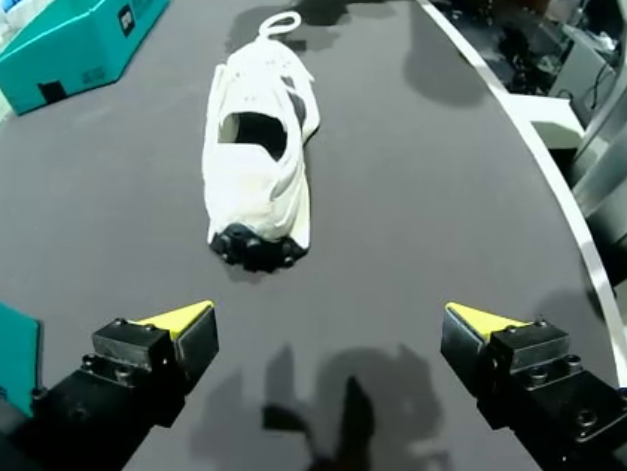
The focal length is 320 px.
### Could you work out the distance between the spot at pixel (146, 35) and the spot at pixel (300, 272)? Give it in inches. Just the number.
23.5

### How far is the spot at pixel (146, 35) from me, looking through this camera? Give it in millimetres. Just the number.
493

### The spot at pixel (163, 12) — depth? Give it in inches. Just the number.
21.4

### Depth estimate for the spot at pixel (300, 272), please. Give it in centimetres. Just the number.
27.6

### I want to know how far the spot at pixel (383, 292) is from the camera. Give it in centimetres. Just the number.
26.6

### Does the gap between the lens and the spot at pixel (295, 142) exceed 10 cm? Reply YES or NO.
YES.

